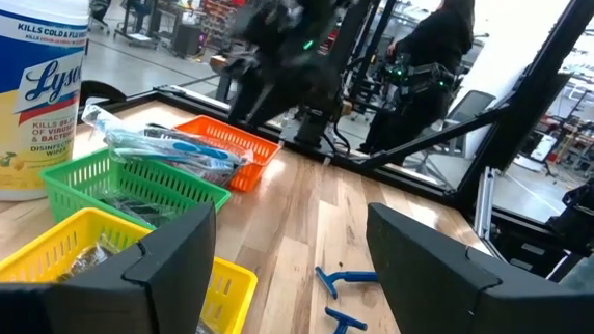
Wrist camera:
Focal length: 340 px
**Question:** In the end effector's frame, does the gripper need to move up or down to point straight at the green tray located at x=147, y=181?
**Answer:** down

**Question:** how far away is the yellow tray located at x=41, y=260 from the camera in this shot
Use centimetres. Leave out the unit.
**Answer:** 23.6

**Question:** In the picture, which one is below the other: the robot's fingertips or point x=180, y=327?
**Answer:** point x=180, y=327

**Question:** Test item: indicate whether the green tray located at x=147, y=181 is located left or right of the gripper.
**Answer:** left

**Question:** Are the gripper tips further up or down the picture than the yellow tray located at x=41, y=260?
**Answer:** up

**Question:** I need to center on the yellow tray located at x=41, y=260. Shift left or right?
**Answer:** left

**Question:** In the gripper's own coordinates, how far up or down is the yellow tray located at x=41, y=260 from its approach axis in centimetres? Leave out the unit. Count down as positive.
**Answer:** +8.9

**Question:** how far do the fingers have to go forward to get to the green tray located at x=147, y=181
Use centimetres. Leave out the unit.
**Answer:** 27.4

